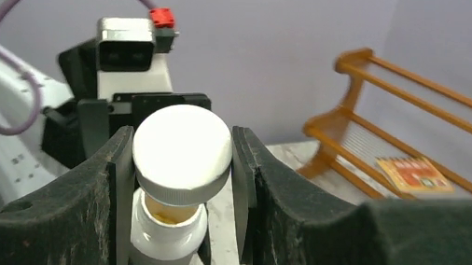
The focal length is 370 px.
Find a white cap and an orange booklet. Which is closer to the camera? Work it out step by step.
White cap: pixel (183, 142), depth ≈ 13.8 cm
Orange booklet: pixel (410, 174), depth ≈ 60.4 cm
Compare the depths: 13.8 < 60.4
Closer: white cap
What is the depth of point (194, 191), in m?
0.127
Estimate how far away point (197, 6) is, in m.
0.744
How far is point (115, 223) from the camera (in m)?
0.097
